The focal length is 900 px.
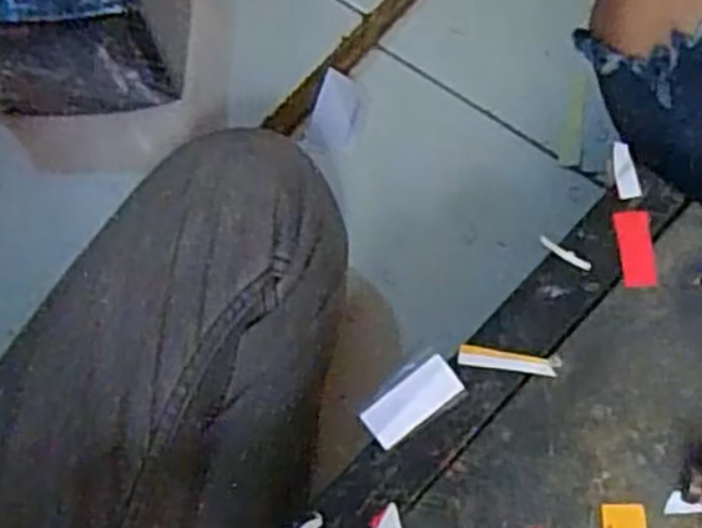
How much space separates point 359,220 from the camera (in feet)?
2.237

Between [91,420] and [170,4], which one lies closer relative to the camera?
[91,420]

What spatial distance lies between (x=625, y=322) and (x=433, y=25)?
1.332ft

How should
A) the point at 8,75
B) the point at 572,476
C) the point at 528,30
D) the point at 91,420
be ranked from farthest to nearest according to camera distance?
the point at 528,30 → the point at 8,75 → the point at 91,420 → the point at 572,476

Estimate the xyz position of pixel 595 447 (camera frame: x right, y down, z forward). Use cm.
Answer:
(11.0, 8.3, 38.9)

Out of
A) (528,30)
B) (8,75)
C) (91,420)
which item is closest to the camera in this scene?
(91,420)

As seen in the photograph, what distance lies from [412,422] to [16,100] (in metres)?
0.422

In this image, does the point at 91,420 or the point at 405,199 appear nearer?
the point at 91,420

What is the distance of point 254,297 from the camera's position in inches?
20.49

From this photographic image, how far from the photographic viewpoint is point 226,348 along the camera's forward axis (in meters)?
0.511

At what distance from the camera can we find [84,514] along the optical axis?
1.569 ft

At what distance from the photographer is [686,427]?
0.385 m

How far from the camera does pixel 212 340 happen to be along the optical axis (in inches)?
19.97

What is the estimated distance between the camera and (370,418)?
398mm

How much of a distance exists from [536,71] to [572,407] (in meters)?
0.391

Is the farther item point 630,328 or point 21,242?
point 21,242

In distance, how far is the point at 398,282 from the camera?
0.665 m

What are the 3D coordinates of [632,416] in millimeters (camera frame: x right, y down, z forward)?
(128, 69, 391)

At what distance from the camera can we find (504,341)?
412 mm

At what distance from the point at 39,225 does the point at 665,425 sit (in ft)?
1.528

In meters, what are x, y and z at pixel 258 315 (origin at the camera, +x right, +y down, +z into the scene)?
(-0.050, 0.030, 0.524)

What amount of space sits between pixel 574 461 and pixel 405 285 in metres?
0.291

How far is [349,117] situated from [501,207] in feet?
0.453
